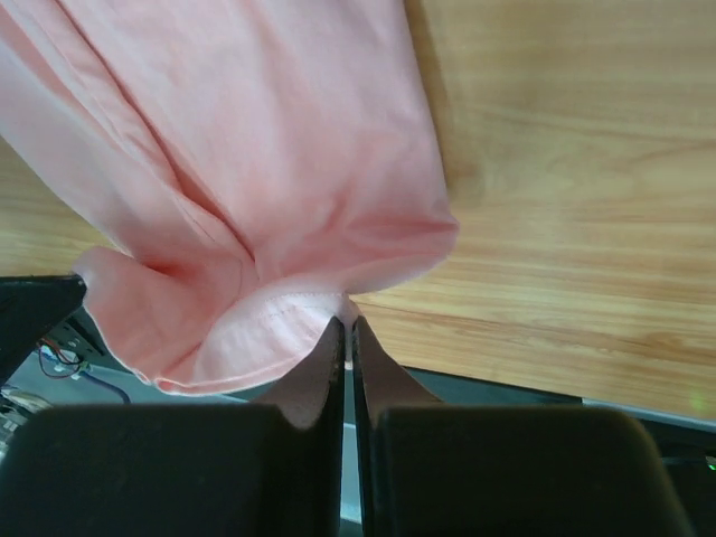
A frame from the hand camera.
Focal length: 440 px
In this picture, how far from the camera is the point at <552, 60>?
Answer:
Somewhere near 136 mm.
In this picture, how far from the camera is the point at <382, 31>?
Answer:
Somewhere near 138 mm.
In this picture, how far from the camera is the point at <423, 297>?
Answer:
Somewhere near 246 mm.
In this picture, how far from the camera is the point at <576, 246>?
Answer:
Somewhere near 189 mm.
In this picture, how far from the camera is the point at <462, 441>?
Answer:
Somewhere near 33 mm.
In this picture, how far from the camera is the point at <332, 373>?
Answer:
Somewhere near 93 mm.
